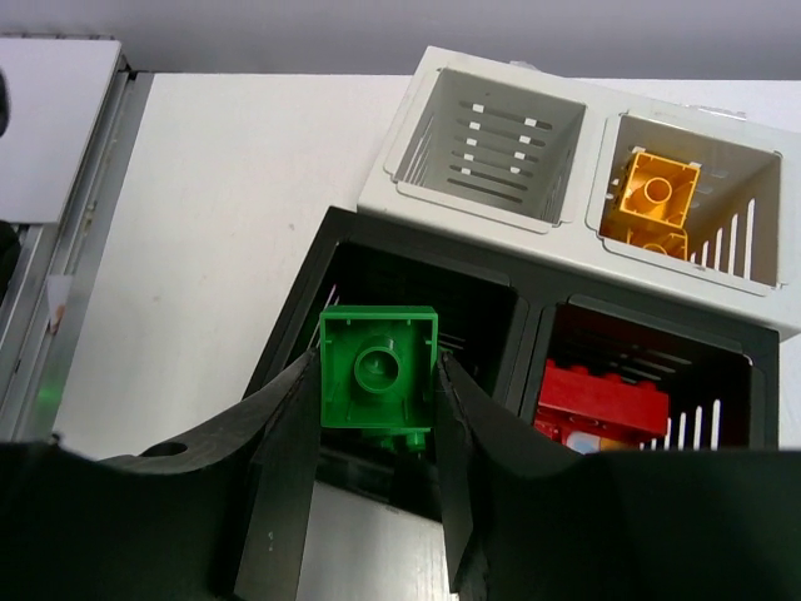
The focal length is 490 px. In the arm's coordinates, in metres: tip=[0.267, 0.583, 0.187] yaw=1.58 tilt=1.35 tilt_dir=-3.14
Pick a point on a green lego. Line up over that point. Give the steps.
Green lego: pixel (377, 349)
Where the gripper would land: (380, 362)
Error right in the picture ≈ 0.000 m
Error up in the picture ≈ -0.002 m
Picture right, in the arm's axes = (cos(yaw), sin(yaw)) = (cos(1.58), sin(1.58)) = (-0.009, 1.000)
Picture up, in the arm's axes = (-sin(yaw), cos(yaw)) = (-1.000, -0.009)
Move = error right × picture right + error up × picture up = 0.000 × (-0.009, 1.000) + (-0.002) × (-1.000, -0.009) = (0.002, 0.000) m
Target = tip + move = (0.267, 0.583) + (0.002, 0.000) = (0.269, 0.583) m
Length of the move = √(0.002² + 0.000²) = 0.002 m
Lined up to begin with (within 0.02 m)? 0.002 < 0.02, so yes
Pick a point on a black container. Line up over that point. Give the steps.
Black container: pixel (513, 312)
Where the gripper would land: (380, 362)
Error right in the picture ≈ 0.051 m
Error up in the picture ≈ 0.033 m
Picture right, in the arm's axes = (cos(yaw), sin(yaw)) = (cos(1.58), sin(1.58)) = (-0.009, 1.000)
Picture up, in the arm's axes = (-sin(yaw), cos(yaw)) = (-1.000, -0.009)
Move = error right × picture right + error up × picture up = 0.051 × (-0.009, 1.000) + 0.033 × (-1.000, -0.009) = (-0.033, 0.051) m
Target = tip + move = (0.267, 0.583) + (-0.033, 0.051) = (0.234, 0.634) m
Length of the move = √((-0.033)² + 0.051²) = 0.061 m
Lined up to begin with (within 0.02 m)? 0.061 ≥ 0.02, so no
